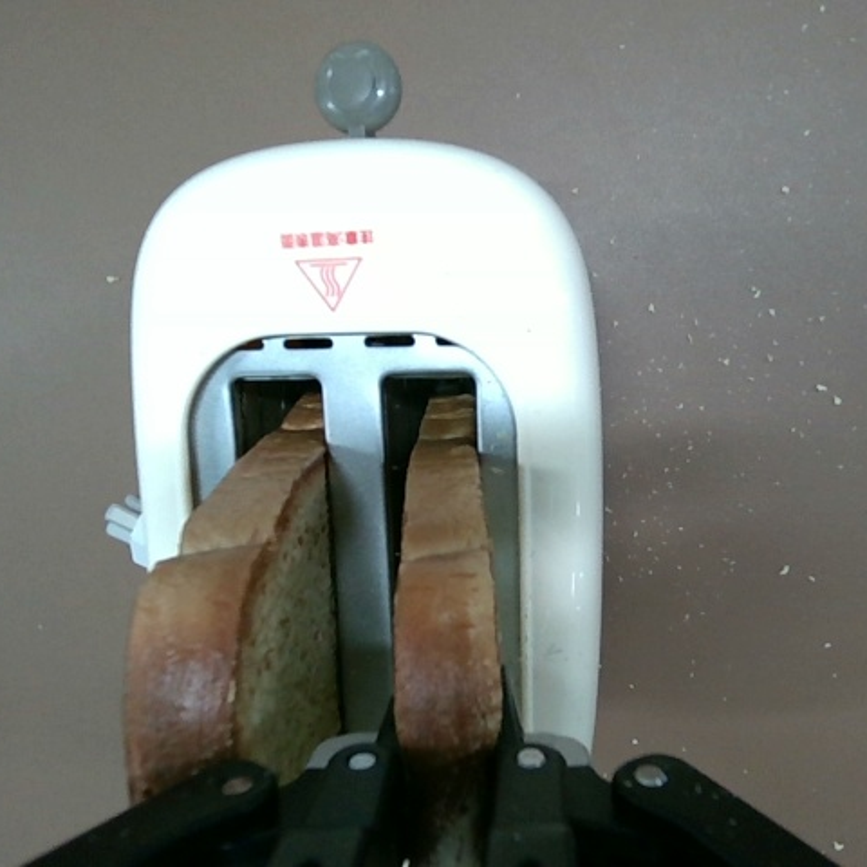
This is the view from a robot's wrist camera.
Q1. How wide must the gripper open to fit around the grey lever knob? I need it in centimetres.
A1. around 2.4 centimetres

Q2. Depth to the grey lever knob, please. I need it in centimetres.
A2. around 18.8 centimetres

